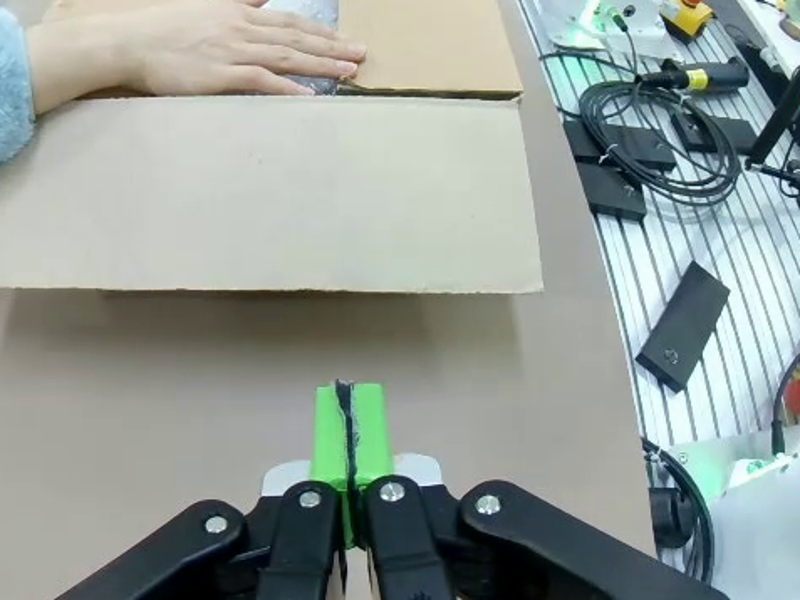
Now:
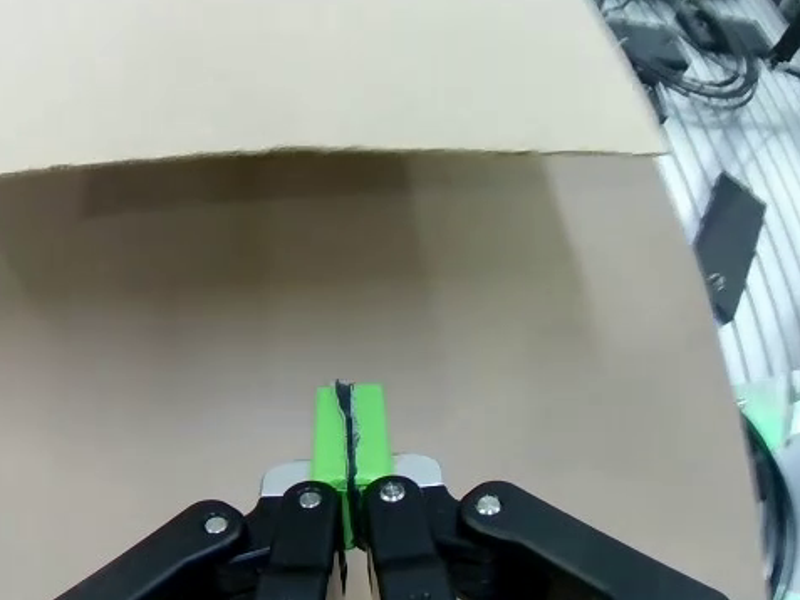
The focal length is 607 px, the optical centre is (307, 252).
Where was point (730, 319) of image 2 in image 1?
[682, 388]
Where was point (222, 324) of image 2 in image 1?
[266, 365]
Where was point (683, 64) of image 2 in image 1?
[670, 165]
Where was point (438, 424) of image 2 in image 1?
[409, 443]
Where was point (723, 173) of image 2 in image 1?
[693, 263]
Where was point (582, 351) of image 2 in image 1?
[520, 400]
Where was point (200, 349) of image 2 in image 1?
[250, 380]
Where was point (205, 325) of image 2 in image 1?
[255, 365]
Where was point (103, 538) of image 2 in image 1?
[173, 503]
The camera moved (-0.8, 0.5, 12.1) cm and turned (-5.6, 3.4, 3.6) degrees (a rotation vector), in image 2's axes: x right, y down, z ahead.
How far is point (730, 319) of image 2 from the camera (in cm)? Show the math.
Match in image 1: (682, 388)
Lens distortion: too large to triangulate
Depth by eye ≈ 41.7 cm
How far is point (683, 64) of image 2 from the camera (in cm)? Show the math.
Match in image 1: (670, 165)
Lens distortion: too large to triangulate
Depth by eye ≈ 55.9 cm
